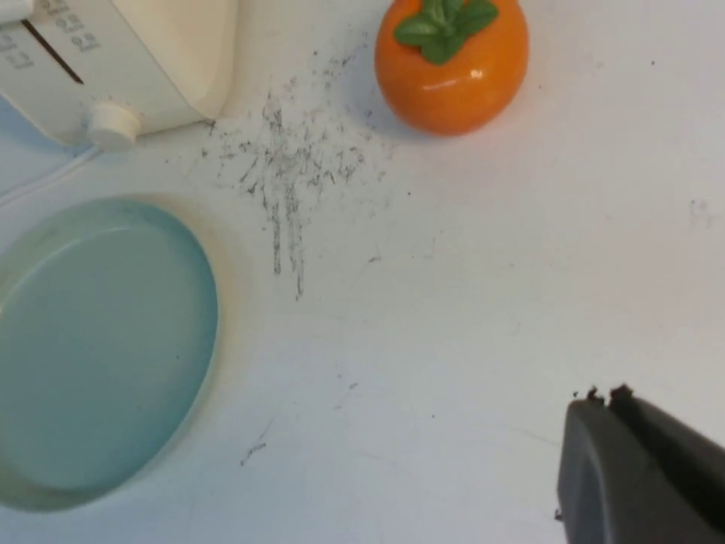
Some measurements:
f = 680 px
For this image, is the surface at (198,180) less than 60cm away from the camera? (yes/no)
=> yes
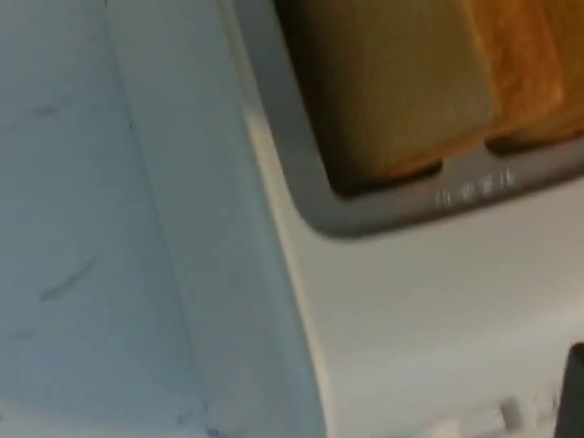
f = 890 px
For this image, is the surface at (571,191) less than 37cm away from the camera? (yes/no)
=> yes
